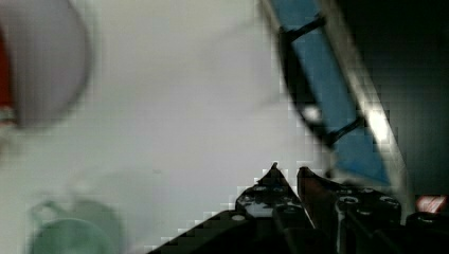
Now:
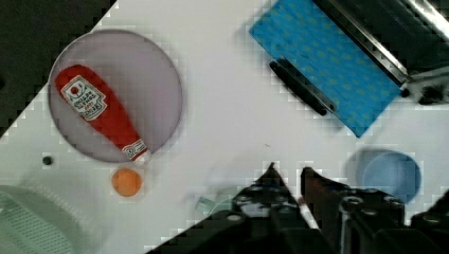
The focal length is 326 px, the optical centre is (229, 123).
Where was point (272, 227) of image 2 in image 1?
on the gripper
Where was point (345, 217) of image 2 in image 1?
on the gripper
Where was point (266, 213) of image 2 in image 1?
on the gripper
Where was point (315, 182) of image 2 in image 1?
on the gripper
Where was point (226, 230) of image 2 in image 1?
on the gripper
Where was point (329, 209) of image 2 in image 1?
on the gripper
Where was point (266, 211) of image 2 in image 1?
on the gripper
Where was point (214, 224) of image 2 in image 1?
on the gripper
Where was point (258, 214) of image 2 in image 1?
on the gripper
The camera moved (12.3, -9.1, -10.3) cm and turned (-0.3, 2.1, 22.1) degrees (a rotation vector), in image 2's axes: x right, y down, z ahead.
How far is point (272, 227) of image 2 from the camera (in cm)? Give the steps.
In image 1: it moves with the camera, so can't triangulate
Estimated depth ~ 9.9 cm
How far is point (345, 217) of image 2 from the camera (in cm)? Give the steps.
In image 1: it moves with the camera, so can't triangulate
Estimated depth ~ 11.9 cm
